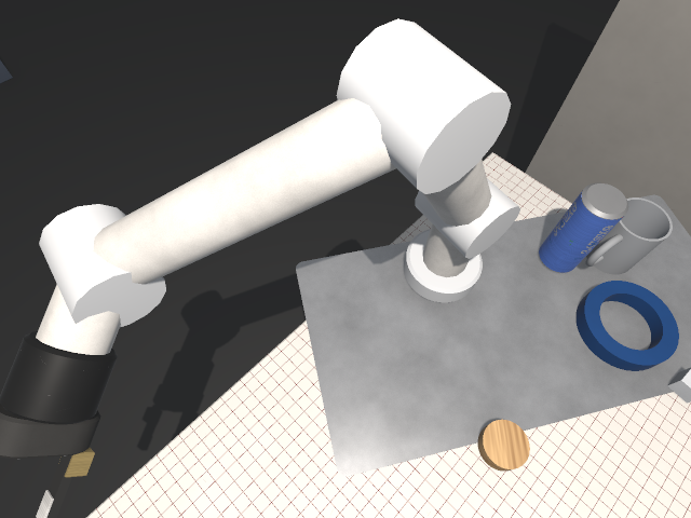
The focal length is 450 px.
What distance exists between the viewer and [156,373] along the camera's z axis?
1.411 meters

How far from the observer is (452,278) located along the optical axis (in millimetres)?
569

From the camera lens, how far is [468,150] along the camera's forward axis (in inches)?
11.26

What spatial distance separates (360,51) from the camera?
0.276m

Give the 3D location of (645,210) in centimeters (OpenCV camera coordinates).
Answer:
(39.3, -6.3, 58.8)

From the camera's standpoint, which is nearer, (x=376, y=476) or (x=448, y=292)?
(x=376, y=476)

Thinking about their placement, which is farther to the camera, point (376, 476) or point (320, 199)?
point (376, 476)

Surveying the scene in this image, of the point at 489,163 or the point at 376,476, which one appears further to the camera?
the point at 489,163

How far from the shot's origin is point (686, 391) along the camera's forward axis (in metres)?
0.522

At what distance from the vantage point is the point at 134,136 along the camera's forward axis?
192.4 centimetres

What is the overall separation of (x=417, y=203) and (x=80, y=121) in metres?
1.993

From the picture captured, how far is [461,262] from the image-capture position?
1.777 ft

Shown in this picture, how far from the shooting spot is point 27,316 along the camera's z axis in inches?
58.97

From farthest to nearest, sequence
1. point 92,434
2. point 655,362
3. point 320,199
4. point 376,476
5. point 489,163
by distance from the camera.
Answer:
point 489,163, point 655,362, point 376,476, point 92,434, point 320,199

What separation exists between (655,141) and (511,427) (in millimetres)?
687

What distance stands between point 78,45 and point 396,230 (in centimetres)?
186.9

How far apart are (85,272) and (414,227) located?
43.1 centimetres

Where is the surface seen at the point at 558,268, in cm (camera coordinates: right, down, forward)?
(28.8, 1.2, 60.5)

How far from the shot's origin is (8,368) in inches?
55.47

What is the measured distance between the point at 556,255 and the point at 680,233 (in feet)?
0.740

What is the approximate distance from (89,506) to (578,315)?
1.336m

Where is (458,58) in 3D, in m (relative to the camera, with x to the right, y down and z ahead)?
(0.068, -0.121, 0.271)

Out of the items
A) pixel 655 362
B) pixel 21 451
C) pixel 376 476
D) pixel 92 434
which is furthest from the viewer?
pixel 655 362
